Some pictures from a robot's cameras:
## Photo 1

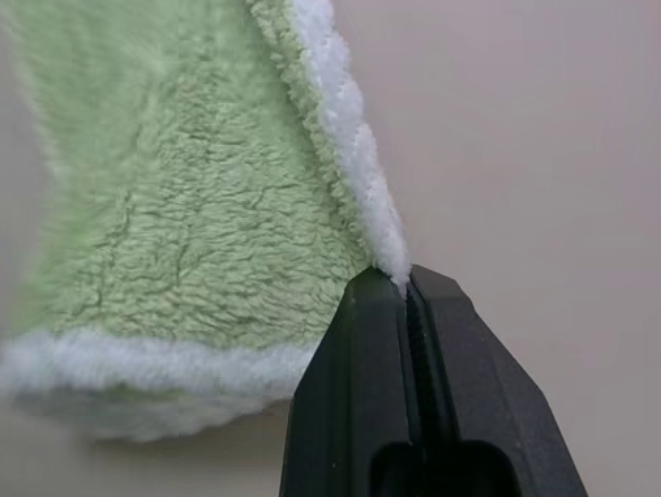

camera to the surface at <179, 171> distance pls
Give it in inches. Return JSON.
{"value_in": 4.0}
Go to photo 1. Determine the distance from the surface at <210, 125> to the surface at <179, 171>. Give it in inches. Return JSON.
{"value_in": 0.5}
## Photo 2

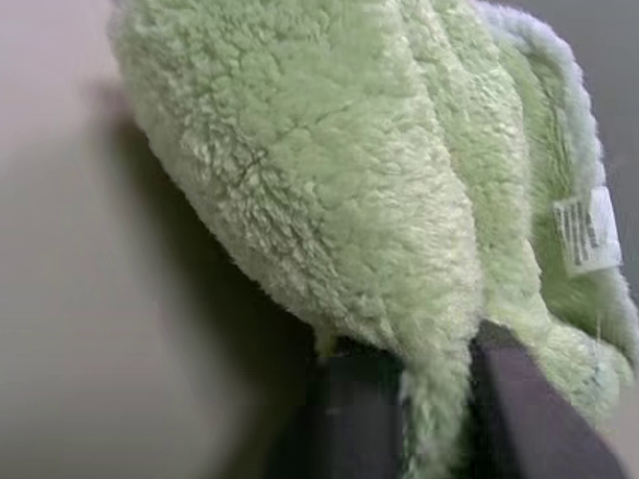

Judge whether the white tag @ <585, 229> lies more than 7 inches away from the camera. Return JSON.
{"value": false}
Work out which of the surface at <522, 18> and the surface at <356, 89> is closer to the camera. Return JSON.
{"value": "surface at <356, 89>"}
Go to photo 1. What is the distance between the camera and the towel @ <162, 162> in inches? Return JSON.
{"value_in": 4.0}
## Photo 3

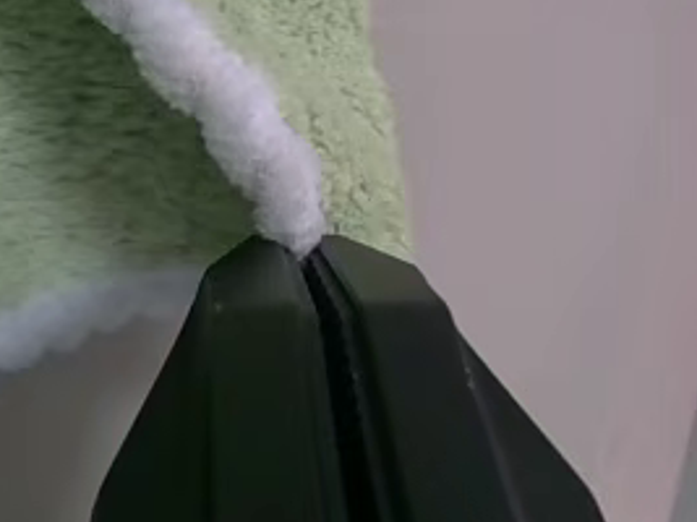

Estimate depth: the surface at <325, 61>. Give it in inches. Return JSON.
{"value_in": 4.5}
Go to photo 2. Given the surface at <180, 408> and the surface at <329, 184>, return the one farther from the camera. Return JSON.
{"value": "surface at <180, 408>"}
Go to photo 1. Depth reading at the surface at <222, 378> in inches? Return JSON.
{"value_in": 3.6}
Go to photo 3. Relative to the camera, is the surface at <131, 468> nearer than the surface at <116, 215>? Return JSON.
{"value": true}
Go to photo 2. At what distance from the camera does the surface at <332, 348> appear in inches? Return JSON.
{"value_in": 3.3}
